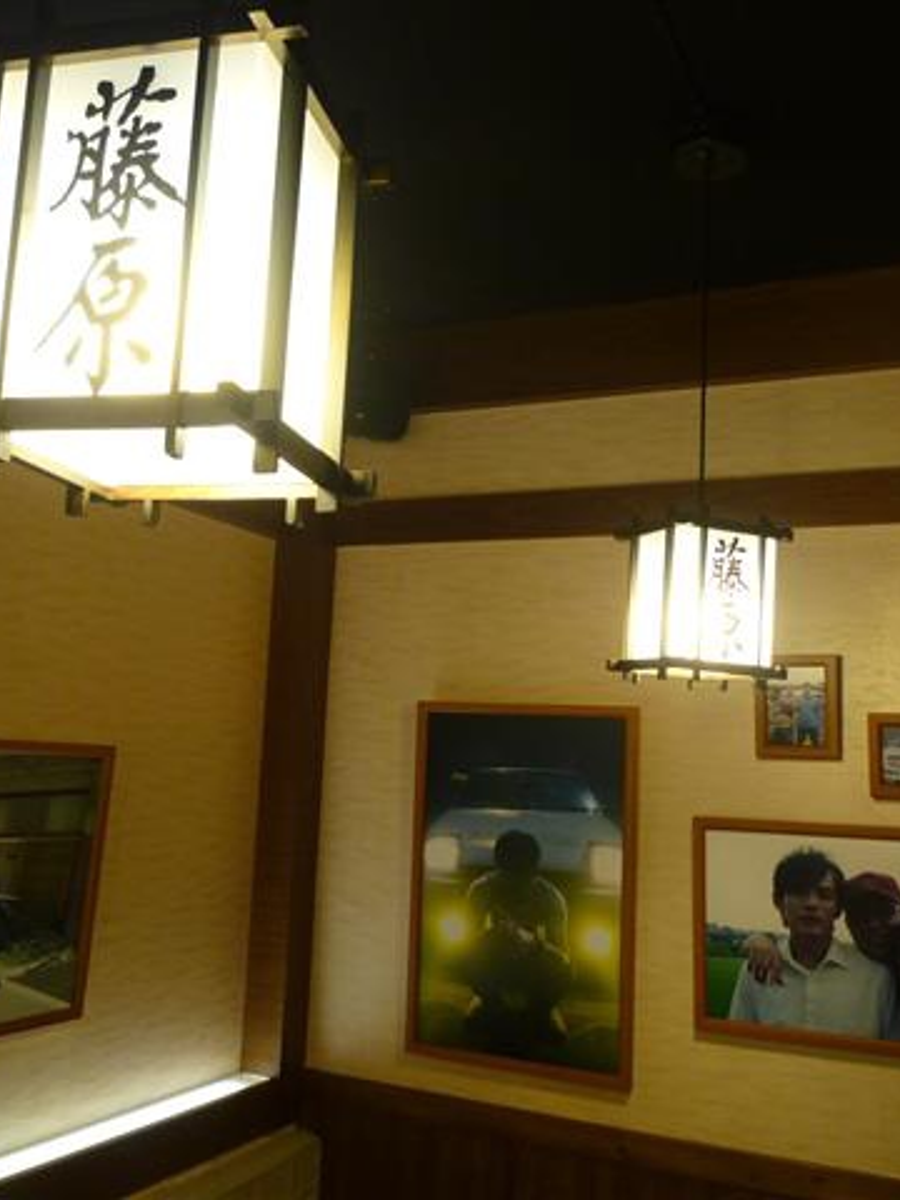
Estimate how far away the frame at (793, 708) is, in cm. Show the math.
Edge pixels: (798, 654), (798, 761)
True span ≈ 21.9 cm
Span in the image = 761 - 654 = 107 px
Focal length ≈ 1150 px
Depth = focal length * true span / span in the image = 1150 * 21.9 / 107 = 235.4 cm
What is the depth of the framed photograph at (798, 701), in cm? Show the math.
Edge pixels: (798, 654), (798, 761)
True span ≈ 21.9 cm
Span in the image = 761 - 654 = 107 px
Depth = focal length * true span / span in the image = 1150 * 21.9 / 107 = 235.4 cm
